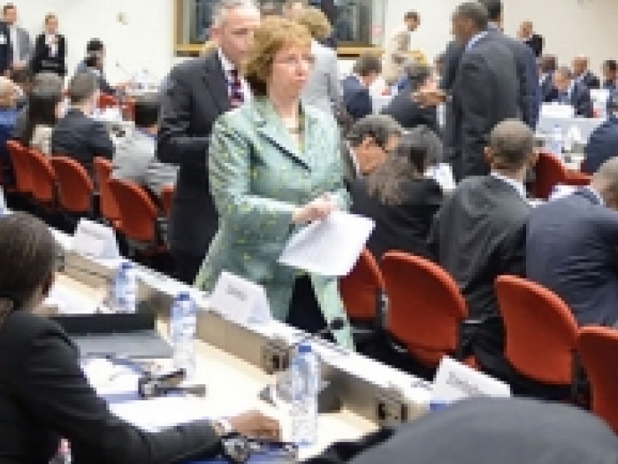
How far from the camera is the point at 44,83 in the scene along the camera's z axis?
9624mm

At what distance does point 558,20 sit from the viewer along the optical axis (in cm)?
2207

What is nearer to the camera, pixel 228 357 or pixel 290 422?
pixel 290 422

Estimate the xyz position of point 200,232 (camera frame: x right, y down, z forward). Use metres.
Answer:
(-0.39, 0.00, 5.18)

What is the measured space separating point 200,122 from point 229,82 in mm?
185

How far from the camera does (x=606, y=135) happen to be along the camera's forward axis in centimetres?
871

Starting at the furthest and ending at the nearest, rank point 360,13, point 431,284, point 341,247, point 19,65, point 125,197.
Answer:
point 360,13
point 19,65
point 125,197
point 431,284
point 341,247

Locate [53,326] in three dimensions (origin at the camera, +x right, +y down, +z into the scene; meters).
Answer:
(-0.52, 0.19, 2.94)

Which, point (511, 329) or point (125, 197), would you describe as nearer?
point (511, 329)

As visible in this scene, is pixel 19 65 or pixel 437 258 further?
pixel 19 65

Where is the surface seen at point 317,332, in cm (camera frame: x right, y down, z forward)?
(3, 32, 452)

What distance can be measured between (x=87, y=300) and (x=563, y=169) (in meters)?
4.79

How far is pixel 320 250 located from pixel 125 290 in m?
0.78

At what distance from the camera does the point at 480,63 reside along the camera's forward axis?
8254 millimetres

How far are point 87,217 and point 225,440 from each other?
5638 millimetres

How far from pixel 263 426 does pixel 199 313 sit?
115cm

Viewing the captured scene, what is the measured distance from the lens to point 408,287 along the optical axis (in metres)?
5.30

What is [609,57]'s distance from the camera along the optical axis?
22587 mm

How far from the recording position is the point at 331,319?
4.59 m

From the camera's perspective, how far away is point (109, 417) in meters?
3.01

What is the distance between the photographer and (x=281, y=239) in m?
4.46

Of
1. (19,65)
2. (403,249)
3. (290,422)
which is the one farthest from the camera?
(19,65)

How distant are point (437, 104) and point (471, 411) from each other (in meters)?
8.05
